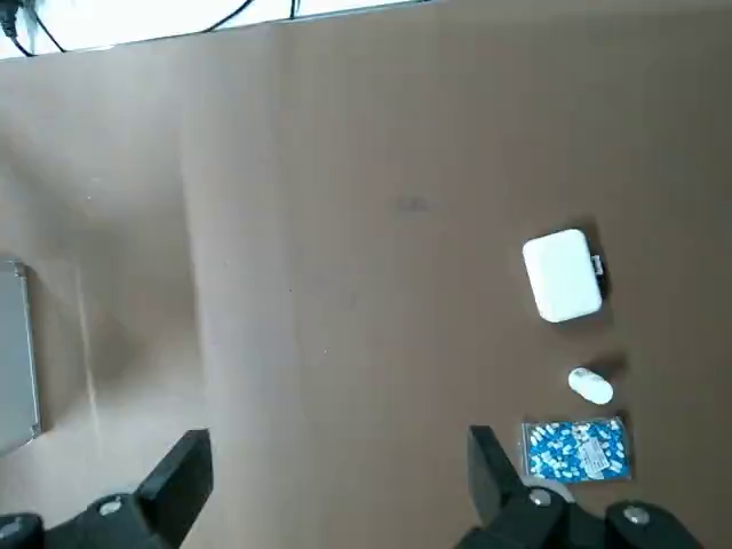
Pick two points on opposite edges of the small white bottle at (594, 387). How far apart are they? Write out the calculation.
True size ≈ 5.9 cm
Edge pixels: (569, 375), (612, 396)
Size in pixels = √((612 - 569)² + (396 - 375)²) = 48 px
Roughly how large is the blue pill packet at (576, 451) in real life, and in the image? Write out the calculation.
True size ≈ 13.6 cm
Edge pixels: (526, 455), (629, 448)
Size in pixels = √((629 - 526)² + (455 - 448)²) = 103 px
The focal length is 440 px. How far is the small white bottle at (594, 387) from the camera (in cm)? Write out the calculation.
Distance = focal length · true size / size in pixels = 440 · 5.9 / 48 = 54.1 cm
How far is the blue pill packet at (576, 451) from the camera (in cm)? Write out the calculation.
Distance = focal length · true size / size in pixels = 440 · 13.6 / 103 = 58.1 cm
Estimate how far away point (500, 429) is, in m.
0.590
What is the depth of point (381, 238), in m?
0.589
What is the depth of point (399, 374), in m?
0.594
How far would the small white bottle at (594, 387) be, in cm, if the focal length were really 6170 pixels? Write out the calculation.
Distance = focal length · true size / size in pixels = 6170 · 5.9 / 48 = 758.4 cm
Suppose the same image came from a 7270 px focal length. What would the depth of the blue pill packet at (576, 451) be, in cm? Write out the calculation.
Distance = focal length · true size / size in pixels = 7270 · 13.6 / 103 = 959.9 cm
